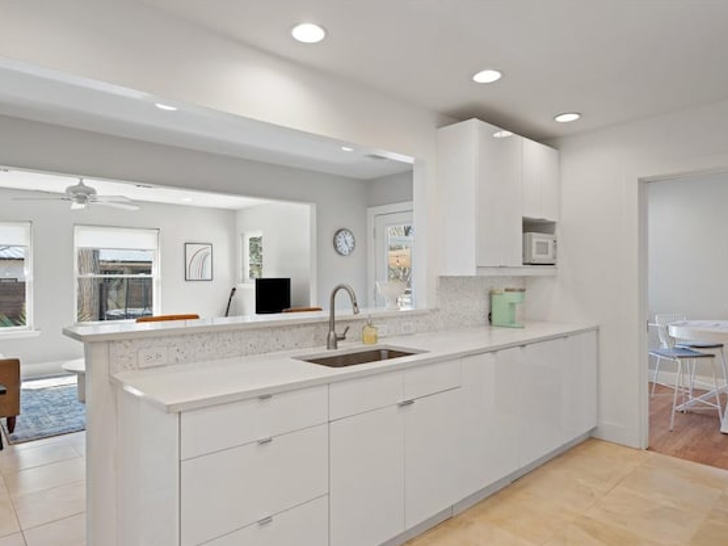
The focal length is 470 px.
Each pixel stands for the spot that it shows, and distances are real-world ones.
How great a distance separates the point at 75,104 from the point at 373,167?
307 centimetres

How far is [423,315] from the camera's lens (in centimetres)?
324

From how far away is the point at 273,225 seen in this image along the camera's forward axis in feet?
23.0

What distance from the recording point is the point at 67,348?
6.49 meters

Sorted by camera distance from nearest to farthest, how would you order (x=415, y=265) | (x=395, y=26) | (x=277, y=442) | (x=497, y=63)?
1. (x=277, y=442)
2. (x=395, y=26)
3. (x=497, y=63)
4. (x=415, y=265)

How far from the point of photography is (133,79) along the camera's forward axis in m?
1.94

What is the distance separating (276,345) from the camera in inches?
96.2

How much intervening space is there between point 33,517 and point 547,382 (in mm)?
3156

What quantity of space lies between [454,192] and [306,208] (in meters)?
3.30

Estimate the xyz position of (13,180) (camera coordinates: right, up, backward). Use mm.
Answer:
(-4108, 1085, -5422)

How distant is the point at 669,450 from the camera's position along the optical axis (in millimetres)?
3471

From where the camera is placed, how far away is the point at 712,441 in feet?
12.1

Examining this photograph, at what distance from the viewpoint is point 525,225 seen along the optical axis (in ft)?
13.1

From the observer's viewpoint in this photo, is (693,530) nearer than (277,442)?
No

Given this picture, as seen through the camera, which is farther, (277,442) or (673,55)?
(673,55)

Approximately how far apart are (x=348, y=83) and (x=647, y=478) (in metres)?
3.06

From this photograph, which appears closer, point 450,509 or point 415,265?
point 450,509

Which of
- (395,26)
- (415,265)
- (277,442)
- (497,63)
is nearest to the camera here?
(277,442)

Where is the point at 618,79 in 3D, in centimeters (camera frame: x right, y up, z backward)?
(148, 113, -277)

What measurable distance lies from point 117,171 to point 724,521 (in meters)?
4.93

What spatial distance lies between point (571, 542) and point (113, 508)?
6.84ft

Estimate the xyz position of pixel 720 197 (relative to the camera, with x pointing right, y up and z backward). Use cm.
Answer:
(387, 82, -518)

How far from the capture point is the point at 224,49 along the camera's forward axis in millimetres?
2223
